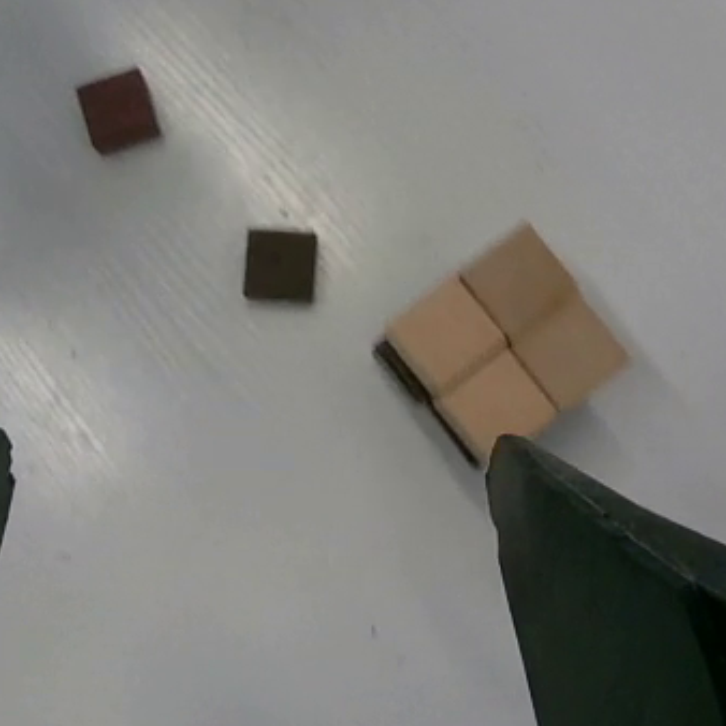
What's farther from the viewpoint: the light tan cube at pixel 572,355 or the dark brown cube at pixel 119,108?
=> The dark brown cube.
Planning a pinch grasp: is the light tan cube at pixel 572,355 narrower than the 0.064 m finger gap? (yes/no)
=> Yes.
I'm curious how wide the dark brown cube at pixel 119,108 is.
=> 0.029 m.
